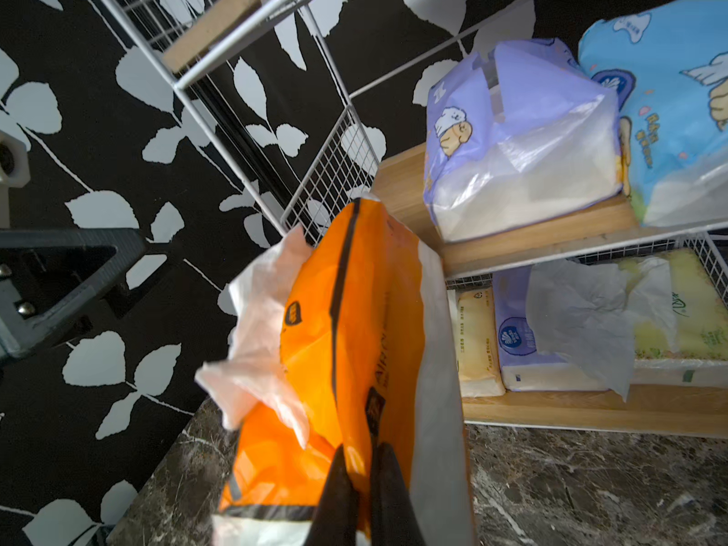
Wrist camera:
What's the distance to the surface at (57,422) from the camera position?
509 millimeters
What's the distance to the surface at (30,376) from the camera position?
482 millimeters
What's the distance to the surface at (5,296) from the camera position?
155 millimeters
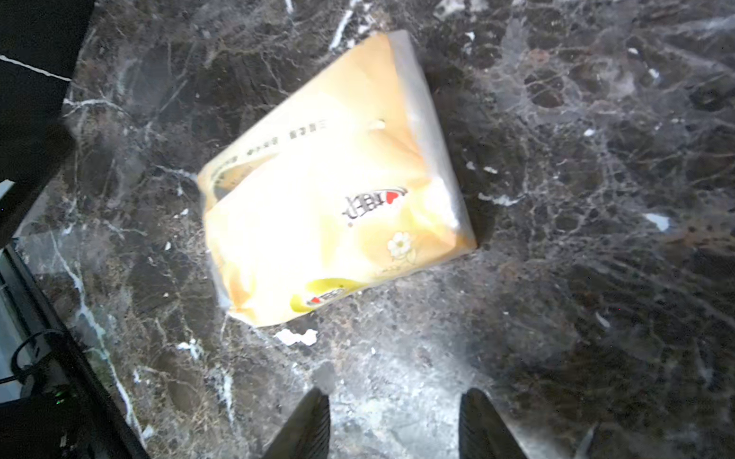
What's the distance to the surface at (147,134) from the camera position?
313 millimeters
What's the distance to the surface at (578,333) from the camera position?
121 millimeters
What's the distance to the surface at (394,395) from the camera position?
158 millimeters
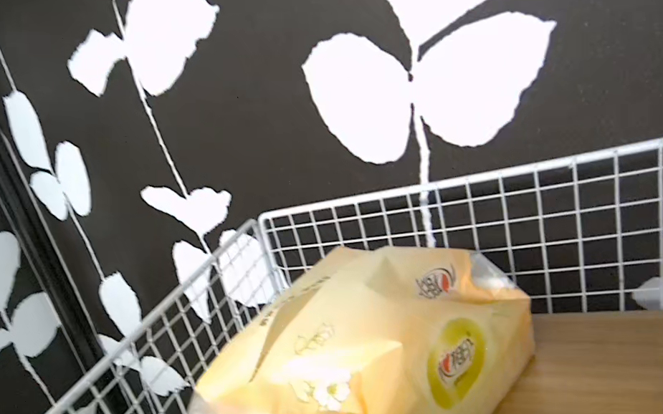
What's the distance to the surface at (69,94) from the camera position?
475 millimeters
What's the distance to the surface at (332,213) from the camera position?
390 millimeters
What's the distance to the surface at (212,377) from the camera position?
183 millimeters
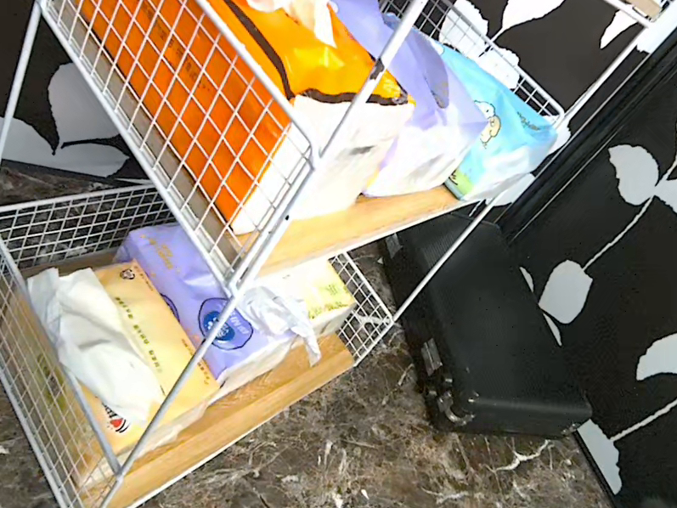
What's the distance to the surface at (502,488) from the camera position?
623 millimeters
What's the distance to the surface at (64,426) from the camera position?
387 millimeters
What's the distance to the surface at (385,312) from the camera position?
703 millimeters
